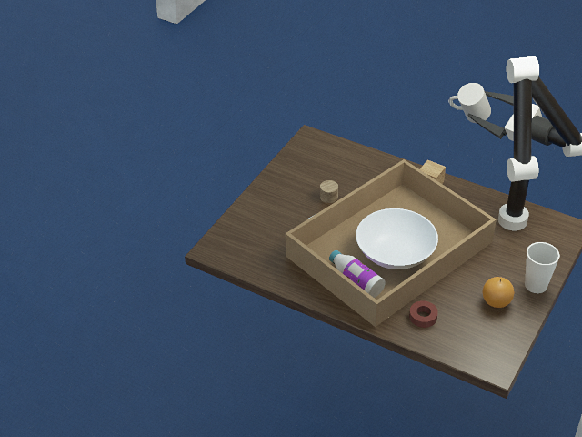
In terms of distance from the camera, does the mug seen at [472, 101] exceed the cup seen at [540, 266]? Yes
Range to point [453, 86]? 4.13 m
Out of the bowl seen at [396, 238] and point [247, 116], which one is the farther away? Point [247, 116]
